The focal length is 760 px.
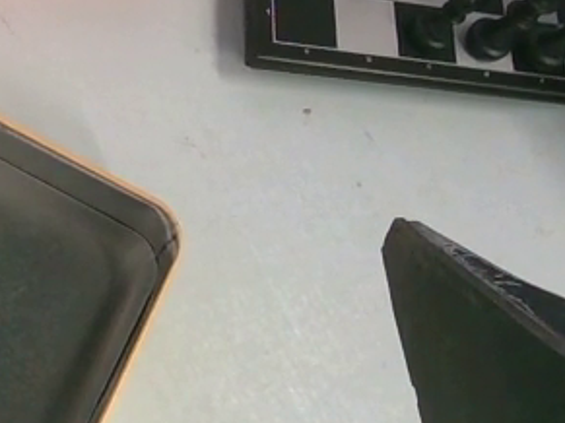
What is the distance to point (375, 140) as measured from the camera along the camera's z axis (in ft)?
1.38

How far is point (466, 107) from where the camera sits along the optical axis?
1.467 feet

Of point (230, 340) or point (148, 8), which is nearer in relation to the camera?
point (230, 340)

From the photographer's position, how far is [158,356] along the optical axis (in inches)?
13.75

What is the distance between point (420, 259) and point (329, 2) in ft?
0.99

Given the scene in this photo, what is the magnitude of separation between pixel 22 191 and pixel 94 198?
37 mm

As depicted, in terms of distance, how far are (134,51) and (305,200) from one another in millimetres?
118

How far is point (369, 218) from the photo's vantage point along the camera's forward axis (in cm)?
40.6

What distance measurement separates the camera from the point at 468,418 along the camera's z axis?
0.12m

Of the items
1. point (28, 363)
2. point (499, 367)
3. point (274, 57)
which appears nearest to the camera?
point (499, 367)

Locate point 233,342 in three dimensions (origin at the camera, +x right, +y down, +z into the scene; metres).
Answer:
(-0.024, 0.061, 0.363)

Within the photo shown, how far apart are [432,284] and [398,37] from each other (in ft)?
1.03

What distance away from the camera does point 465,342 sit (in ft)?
0.38

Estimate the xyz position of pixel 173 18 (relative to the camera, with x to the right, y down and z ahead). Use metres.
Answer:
(-0.058, -0.104, 0.398)

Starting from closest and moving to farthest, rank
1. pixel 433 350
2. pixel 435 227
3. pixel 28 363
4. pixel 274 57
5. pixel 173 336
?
1. pixel 433 350
2. pixel 28 363
3. pixel 173 336
4. pixel 274 57
5. pixel 435 227

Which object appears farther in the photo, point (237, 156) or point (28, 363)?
point (237, 156)

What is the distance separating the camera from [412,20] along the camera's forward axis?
0.42m

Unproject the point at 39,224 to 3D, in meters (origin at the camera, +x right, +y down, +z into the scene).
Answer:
(-0.112, 0.006, 0.340)

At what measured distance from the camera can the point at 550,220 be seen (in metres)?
0.45

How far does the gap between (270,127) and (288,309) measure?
0.10 meters

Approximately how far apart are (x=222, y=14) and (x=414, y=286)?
302 mm

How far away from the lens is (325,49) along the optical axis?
15.78 inches

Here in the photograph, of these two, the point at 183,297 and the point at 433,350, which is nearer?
the point at 433,350
